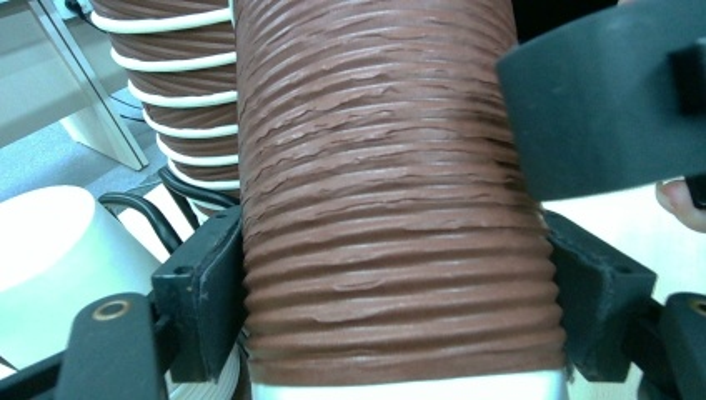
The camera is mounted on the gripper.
nearer the camera? the spot at pixel (213, 104) or the spot at pixel (124, 117)
=> spot at pixel (213, 104)
Compute the depth of the spot at pixel (372, 44) in camera coordinates. Give it in inches.
=> 2.4
Which of the spot at pixel (49, 289) and the spot at pixel (640, 217) is at the greater distance from the camera?
=> spot at pixel (640, 217)
Distance from camera: which is greater, the spot at pixel (252, 309) or the spot at pixel (55, 267)?
=> spot at pixel (55, 267)
What distance is there between the spot at pixel (213, 104) and the spot at pixel (640, 217), in inches?
=> 12.8
